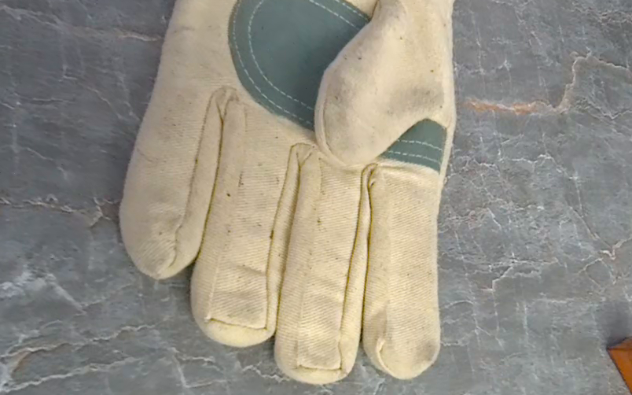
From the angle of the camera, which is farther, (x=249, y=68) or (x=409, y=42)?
(x=409, y=42)

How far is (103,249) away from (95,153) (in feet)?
0.109

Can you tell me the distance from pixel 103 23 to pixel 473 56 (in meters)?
0.187

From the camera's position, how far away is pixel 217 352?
210mm

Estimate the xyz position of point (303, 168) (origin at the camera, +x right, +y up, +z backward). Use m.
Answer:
(-0.004, 0.010, -0.228)

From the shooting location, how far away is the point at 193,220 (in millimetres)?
200

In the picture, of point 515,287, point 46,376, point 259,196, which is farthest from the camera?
point 515,287

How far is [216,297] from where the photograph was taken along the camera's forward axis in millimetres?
199

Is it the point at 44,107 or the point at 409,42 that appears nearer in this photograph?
the point at 44,107

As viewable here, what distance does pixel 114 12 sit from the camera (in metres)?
0.226

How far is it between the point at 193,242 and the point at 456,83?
0.553 ft

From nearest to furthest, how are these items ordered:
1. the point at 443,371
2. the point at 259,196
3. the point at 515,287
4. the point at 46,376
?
the point at 46,376
the point at 259,196
the point at 443,371
the point at 515,287

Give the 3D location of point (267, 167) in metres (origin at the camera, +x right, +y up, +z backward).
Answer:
(-0.018, 0.011, -0.223)

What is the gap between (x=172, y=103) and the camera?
0.697ft

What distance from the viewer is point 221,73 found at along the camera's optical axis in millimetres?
224

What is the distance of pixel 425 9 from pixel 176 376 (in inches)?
7.53

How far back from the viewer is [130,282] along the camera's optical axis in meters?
0.205

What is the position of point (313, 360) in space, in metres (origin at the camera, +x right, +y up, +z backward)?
(0.000, -0.060, -0.204)

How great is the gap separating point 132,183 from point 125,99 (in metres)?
0.036

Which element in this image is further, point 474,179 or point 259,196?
point 474,179

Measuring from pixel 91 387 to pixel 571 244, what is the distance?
258mm

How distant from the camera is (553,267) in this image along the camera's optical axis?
291 mm

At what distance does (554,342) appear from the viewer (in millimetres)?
280
